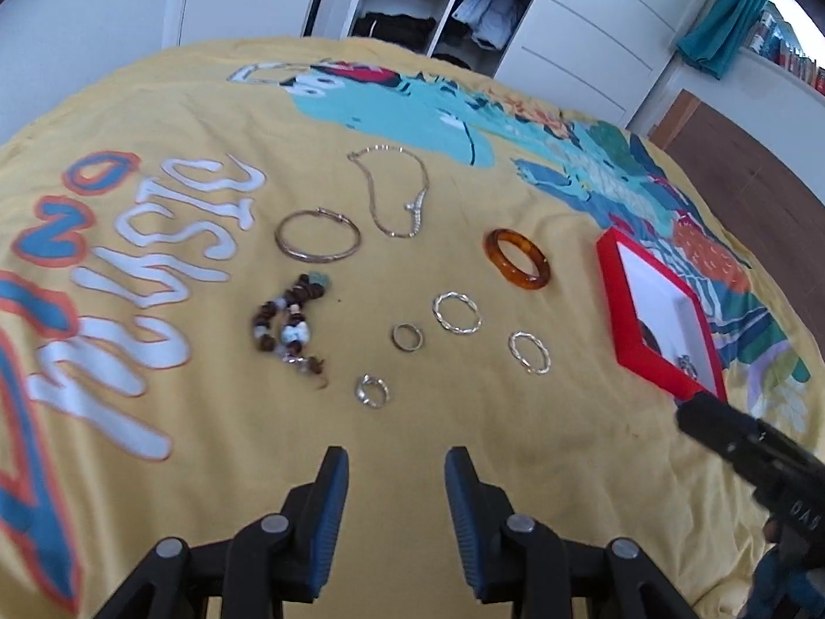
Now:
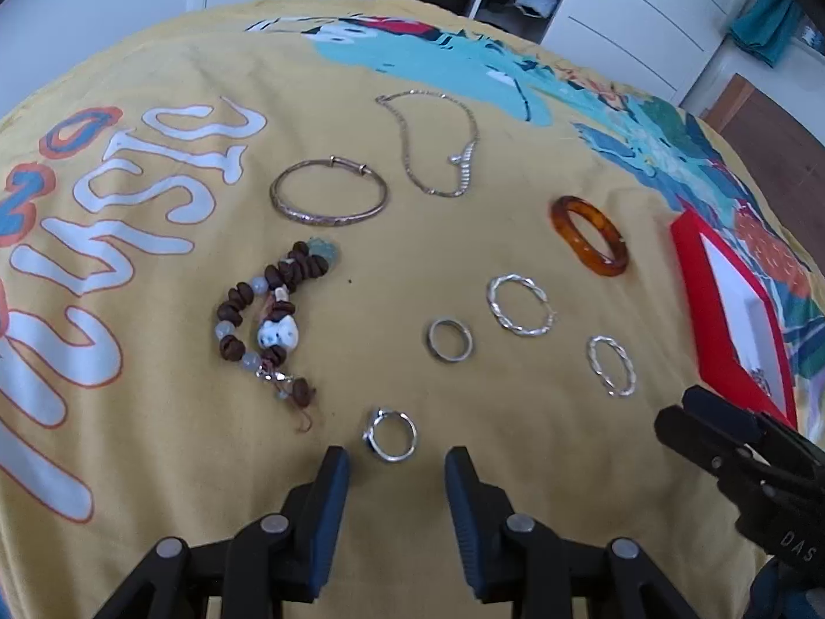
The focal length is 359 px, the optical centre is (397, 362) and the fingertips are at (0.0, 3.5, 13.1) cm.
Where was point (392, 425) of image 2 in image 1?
[373, 387]
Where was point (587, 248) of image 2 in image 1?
[513, 270]
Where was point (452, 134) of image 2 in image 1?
[407, 185]
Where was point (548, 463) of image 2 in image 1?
[482, 417]
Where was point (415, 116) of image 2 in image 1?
[379, 170]
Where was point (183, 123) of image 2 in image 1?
[198, 175]
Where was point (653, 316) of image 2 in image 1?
[570, 316]
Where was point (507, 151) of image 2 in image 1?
[452, 196]
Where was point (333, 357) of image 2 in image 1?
[333, 346]
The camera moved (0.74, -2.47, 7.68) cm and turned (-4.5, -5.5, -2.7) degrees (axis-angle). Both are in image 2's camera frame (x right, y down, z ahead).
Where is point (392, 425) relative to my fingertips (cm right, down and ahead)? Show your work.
Match in image 1: (373, 387)
Lens distortion: small
With the camera's turn undone = (373, 387) rotated by (4.5, 5.5, 2.7) degrees = (407, 358)
Disparity in y = 358 - 425 = -67 px
Pixels from centre = 358 - 362 = -4 px
Depth = (focal length · move down - pixels from centre · move ahead) / disparity = (359 · (-2.47) - (-4) · 7.68) / (-67) = (-886.73 - (-30.72)) / (-67) = -856.01 / (-67) = 12.8 cm
Right of the camera = (x - centre x) · depth / focal length = (392 - 397) · 12.8 / 359 = -0.2 cm
Down from the camera = (y - centre y) · depth / focal length = (425 - 362) · 12.8 / 359 = 2.2 cm
Offset = (right, down, depth) - fingertips = (-0.2, 2.2, 12.8) - (0.0, 3.5, 13.1) = (-0.2, -1.3, -0.3) cm
Would closing now pinch that exact spot? maybe
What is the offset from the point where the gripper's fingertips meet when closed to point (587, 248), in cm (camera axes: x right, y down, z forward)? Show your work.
Match in image 1: (513, 270)
Lens distortion: too large to triangulate
Depth ≈ 21.6 cm
Right of the camera ≈ 13.3 cm
Down from the camera ≈ -8.0 cm
Offset = (right, down, depth) - fingertips = (13.3, -8.0, 21.6) - (0.0, 3.5, 13.1) = (13.3, -11.5, 8.5) cm
Would closing now pinch that exact spot? no
